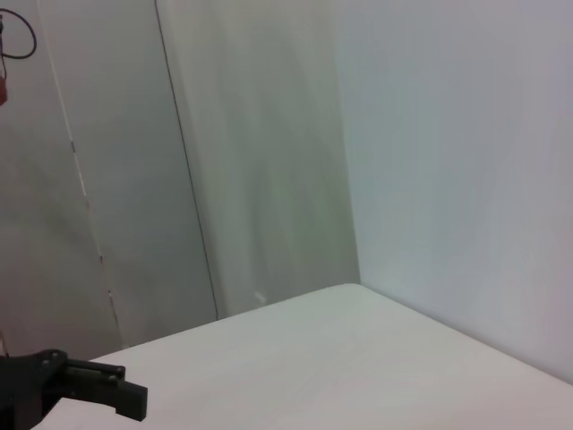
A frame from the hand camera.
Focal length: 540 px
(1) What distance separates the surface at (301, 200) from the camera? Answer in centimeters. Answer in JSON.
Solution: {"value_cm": 107.2}
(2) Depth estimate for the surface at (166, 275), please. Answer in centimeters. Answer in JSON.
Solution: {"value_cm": 180.5}
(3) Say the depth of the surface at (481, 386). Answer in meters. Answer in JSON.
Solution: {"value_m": 0.493}
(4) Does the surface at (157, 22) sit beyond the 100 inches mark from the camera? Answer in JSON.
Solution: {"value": false}
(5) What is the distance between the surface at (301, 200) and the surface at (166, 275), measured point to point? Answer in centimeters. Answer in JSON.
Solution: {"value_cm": 88.2}
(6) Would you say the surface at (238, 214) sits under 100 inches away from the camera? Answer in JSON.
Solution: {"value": true}
